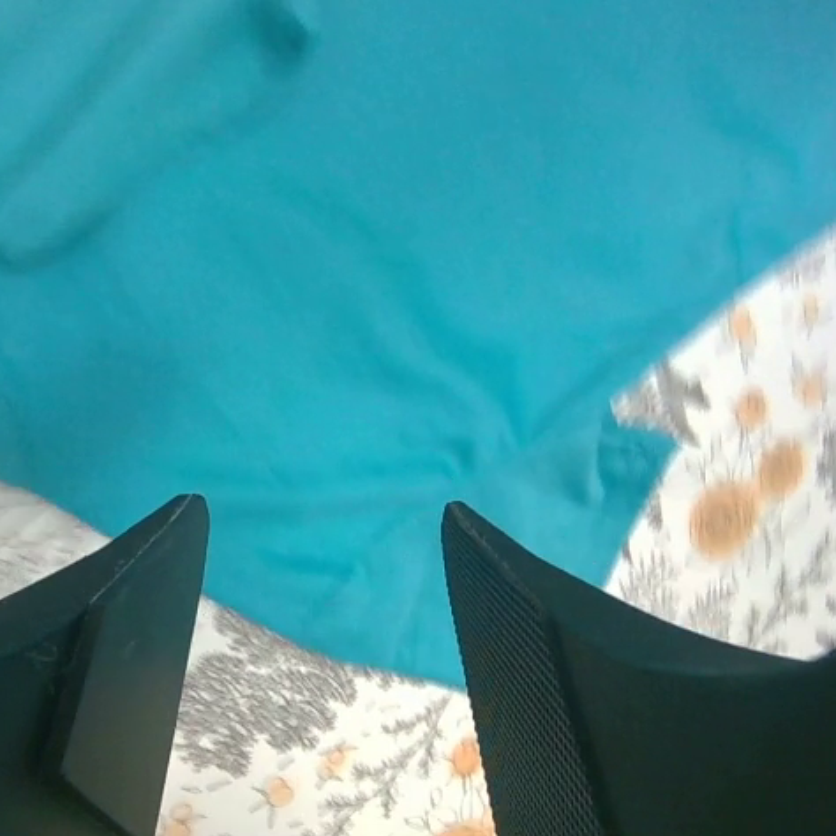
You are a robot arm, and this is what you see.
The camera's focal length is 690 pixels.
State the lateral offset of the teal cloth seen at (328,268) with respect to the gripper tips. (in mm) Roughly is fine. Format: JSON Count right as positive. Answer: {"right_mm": 2}
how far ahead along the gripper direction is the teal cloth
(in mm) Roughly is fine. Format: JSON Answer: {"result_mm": 141}
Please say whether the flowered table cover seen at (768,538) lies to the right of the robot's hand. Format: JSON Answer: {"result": true}
